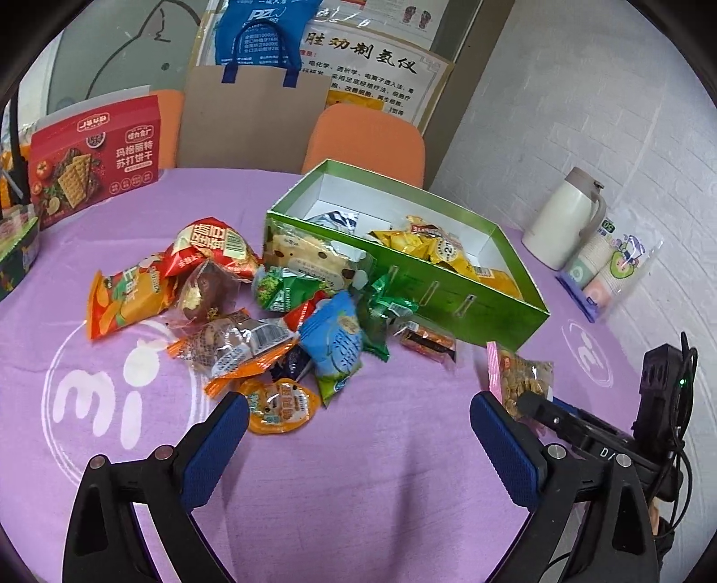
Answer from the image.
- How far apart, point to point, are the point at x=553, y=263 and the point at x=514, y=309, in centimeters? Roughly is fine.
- 47 cm
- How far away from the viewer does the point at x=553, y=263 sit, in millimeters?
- 540 mm
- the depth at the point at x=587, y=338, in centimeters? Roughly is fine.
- 38 cm
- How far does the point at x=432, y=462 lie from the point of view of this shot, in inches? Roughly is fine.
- 7 in
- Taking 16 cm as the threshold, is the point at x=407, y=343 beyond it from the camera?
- Yep
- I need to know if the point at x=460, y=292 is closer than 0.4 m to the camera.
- Yep
